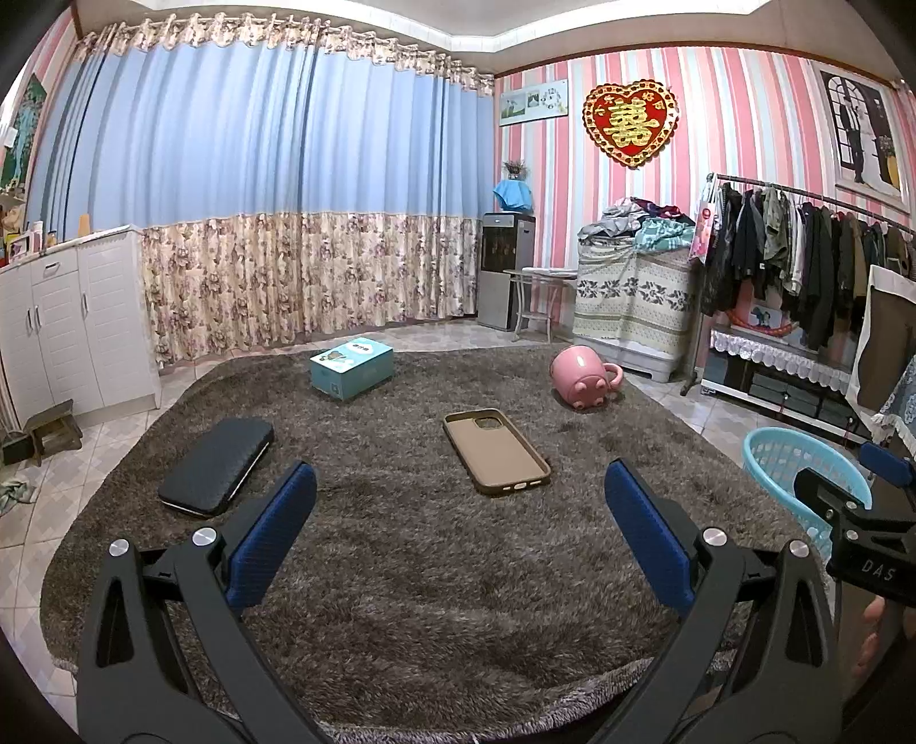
Q: Moving the tan phone case at [496, 450] toward the teal box at [351, 367]: is that a move to the left or to the right in this view?
A: Left
Q: relative to the camera, is the shaggy grey-brown cover at [413, 550] farther or closer than the teal box at [351, 367]?
A: Closer
Q: Going by the photo, to move the black case at [218, 464] to where the tan phone case at [496, 450] is, would you go right or left?
A: Right
